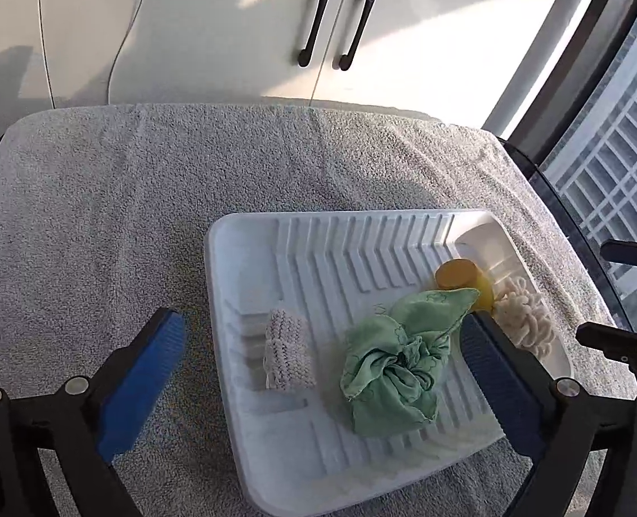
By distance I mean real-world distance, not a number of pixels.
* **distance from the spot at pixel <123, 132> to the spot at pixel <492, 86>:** 61.0 centimeters.
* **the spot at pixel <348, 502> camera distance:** 15.4 centimeters.
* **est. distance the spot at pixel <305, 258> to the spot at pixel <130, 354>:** 19.5 centimeters.
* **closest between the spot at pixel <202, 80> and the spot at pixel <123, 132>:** The spot at pixel <123, 132>.
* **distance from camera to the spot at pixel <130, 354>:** 8.1 centimeters.
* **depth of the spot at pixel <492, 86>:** 53.3 centimeters.
